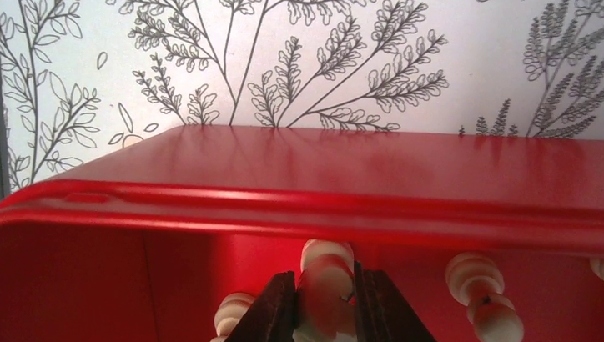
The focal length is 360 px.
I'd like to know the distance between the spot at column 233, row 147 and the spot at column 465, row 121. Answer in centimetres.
6 centimetres
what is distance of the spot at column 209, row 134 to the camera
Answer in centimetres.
10 centimetres
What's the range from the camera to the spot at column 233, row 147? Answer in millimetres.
85 millimetres
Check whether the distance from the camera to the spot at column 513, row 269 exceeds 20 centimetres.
no
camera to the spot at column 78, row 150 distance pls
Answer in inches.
5 inches
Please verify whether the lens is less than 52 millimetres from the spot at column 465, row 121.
no
